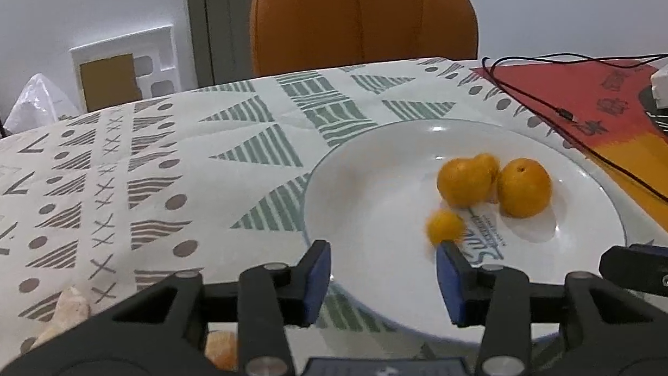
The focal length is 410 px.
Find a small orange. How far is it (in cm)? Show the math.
Pixel: (446, 227)
Opposite edges: (425, 230), (463, 221)
Apparent size = sqrt((463 - 425)^2 + (230 - 221)^2) = 39 px
Actual size: about 2.5 cm
Depth = focal length * actual size / apparent size = 410 * 2.5 / 39 = 26.3 cm
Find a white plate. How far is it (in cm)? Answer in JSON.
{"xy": [369, 171], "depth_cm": 28.8}
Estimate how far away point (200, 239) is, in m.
0.247
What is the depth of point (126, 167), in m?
0.300
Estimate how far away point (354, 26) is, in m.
0.760
